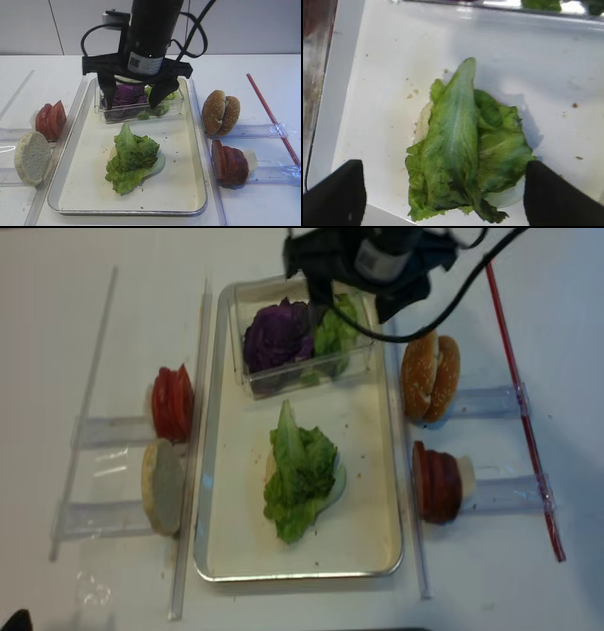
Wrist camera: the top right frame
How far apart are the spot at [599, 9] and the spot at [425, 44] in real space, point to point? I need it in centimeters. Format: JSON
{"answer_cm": 12.7}
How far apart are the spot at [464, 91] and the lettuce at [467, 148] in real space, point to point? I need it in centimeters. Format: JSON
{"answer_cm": 4.0}
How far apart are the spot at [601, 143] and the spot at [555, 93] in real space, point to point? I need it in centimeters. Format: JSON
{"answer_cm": 5.2}
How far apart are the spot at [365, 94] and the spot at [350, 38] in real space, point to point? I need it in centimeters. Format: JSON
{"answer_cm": 5.0}
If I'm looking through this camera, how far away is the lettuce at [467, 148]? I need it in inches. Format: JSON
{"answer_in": 7.8}
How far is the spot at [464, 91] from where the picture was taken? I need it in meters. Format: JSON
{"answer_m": 0.193}
